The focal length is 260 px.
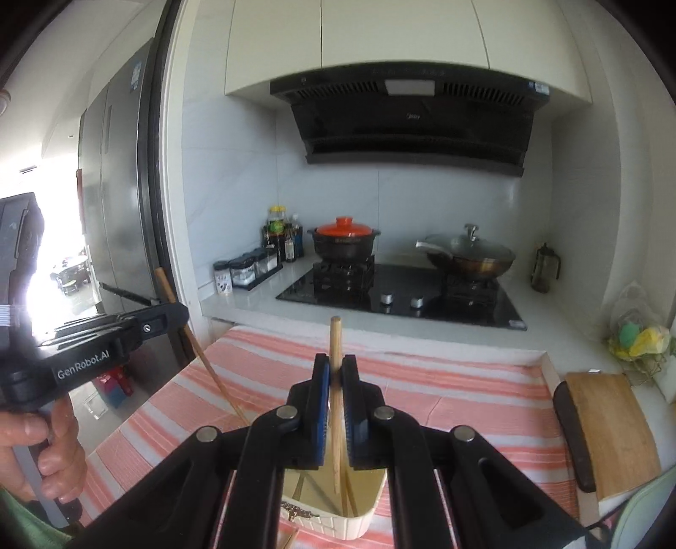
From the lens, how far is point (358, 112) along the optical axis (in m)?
0.766

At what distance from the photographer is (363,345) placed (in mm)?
632

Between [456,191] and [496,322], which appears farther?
[456,191]

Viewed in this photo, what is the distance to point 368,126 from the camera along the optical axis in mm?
799

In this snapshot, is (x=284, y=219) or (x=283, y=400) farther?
(x=284, y=219)

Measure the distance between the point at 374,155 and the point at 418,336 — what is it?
0.708 m

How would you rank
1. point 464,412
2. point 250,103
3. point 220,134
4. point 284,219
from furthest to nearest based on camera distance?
1. point 284,219
2. point 250,103
3. point 220,134
4. point 464,412

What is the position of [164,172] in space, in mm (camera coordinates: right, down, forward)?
(-484, -341, 570)

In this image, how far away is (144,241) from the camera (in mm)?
713

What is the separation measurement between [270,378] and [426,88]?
0.938m

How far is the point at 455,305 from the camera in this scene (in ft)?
2.368

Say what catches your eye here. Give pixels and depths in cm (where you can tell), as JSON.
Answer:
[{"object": "wooden cutting board", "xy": [613, 427]}, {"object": "lighter chopstick", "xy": [335, 337], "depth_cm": 13.1}, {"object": "fridge", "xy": [114, 190]}]

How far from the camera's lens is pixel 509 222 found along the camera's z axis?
0.883 metres

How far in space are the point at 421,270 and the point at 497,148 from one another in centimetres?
58.7

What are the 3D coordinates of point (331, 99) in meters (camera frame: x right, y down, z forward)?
(-0.006, -0.684, 0.739)

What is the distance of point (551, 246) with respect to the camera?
78.2 cm

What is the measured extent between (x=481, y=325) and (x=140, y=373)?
1754 mm

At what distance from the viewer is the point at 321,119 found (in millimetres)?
815
